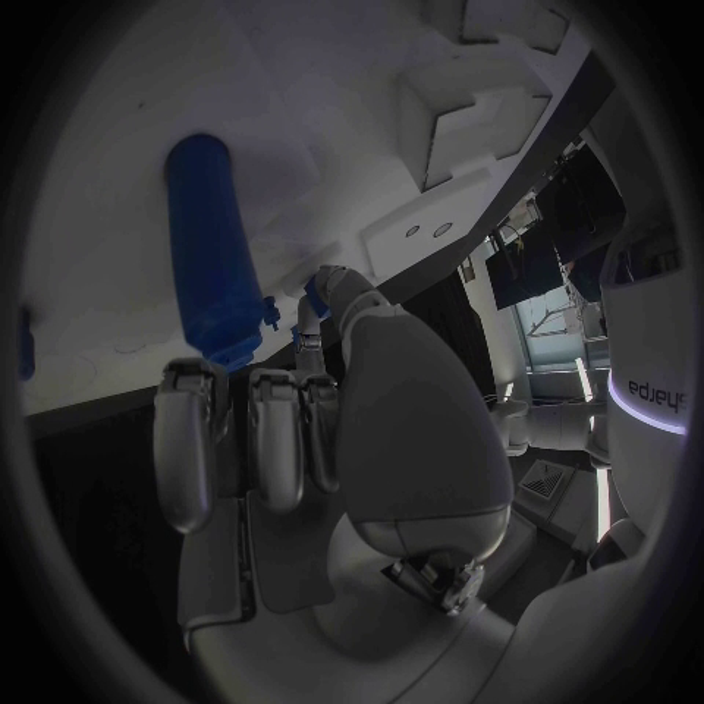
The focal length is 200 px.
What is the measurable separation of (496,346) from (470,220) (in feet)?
10.446

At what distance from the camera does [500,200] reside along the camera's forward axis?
181mm

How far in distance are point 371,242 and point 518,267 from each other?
4.596 ft

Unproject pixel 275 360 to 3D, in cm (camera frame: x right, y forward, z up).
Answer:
(-15.5, 40.1, -1.4)

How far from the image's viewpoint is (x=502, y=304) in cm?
118.6

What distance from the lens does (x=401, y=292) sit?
455mm

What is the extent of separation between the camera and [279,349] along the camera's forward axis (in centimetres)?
34.2

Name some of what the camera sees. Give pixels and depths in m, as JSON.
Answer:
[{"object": "larger blue cylinder", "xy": [213, 248], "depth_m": 0.028}]

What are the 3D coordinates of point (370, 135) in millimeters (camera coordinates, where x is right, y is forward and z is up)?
(9, 63, 72)

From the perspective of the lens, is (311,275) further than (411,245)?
No

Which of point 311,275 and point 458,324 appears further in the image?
point 458,324

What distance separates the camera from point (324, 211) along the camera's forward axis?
0.096m

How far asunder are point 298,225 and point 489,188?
18.0 centimetres

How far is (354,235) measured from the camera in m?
0.131

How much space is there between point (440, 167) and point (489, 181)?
9.5 centimetres

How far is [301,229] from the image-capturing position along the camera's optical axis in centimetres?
9.9

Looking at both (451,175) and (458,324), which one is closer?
(451,175)

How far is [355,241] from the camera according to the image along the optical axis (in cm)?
13.9
